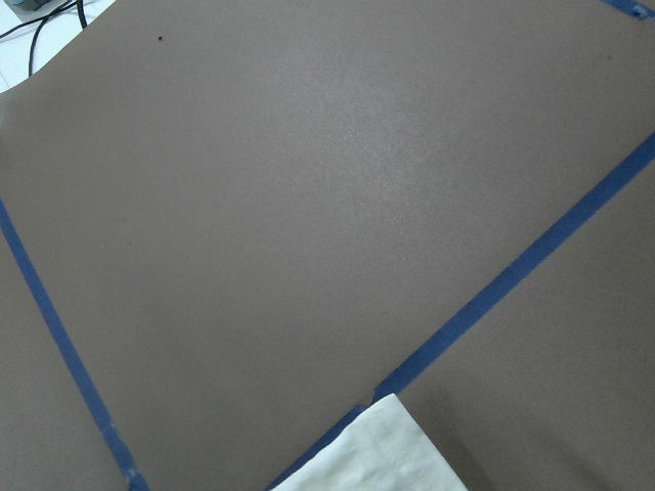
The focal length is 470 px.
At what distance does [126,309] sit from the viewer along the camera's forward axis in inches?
12.25

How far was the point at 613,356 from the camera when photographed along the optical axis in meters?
0.222

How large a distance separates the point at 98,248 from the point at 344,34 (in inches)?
9.04

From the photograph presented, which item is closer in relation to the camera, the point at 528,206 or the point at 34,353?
the point at 528,206

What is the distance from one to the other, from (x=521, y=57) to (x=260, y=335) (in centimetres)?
22.9

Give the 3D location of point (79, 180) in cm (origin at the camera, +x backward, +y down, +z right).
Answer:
(-36.1, -4.8, -19.0)

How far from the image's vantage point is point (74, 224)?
0.348 m

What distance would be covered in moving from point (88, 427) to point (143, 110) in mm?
228

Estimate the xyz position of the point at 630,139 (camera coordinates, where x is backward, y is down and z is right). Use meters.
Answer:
(-0.252, -0.056, 0.161)

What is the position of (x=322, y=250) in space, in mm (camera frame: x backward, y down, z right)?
(-284, 4, -4)

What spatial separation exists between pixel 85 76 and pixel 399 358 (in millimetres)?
349

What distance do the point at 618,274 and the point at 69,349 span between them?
330 millimetres

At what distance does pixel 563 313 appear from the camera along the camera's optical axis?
0.234 meters

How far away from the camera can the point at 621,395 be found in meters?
0.216

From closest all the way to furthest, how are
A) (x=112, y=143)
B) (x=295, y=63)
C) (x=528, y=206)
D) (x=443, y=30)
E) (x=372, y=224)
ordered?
(x=528, y=206) → (x=372, y=224) → (x=443, y=30) → (x=295, y=63) → (x=112, y=143)

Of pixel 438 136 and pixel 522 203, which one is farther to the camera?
pixel 438 136

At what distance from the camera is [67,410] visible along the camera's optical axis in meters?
0.298

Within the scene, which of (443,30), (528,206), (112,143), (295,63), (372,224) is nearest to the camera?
(528,206)

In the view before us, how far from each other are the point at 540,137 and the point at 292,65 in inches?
6.90

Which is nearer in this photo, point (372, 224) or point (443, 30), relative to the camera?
point (372, 224)

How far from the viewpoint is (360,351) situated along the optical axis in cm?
25.8

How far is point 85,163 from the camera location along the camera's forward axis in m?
0.365

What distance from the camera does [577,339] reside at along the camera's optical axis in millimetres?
229
